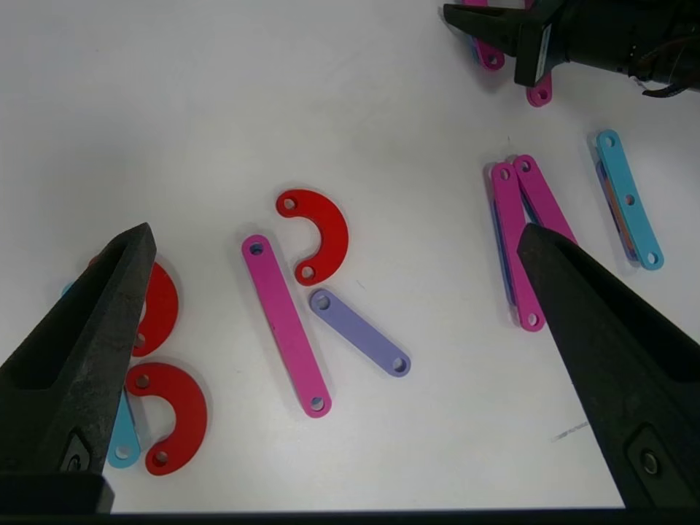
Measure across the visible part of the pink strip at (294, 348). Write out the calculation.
Real size ≈ 13.2 cm
Edge pixels: (251, 235), (321, 416)
Apparent size = sqrt((321 - 251)^2 + (416 - 235)^2) = 194 px
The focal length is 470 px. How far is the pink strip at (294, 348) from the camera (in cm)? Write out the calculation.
Depth = focal length * real size / apparent size = 470 * 13.2 / 194 = 32.0 cm
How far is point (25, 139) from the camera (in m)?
0.312
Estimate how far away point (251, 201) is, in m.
0.334
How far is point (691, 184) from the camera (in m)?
0.401
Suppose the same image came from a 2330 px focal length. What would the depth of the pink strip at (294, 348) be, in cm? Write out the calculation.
Depth = focal length * real size / apparent size = 2330 * 13.2 / 194 = 158.5 cm
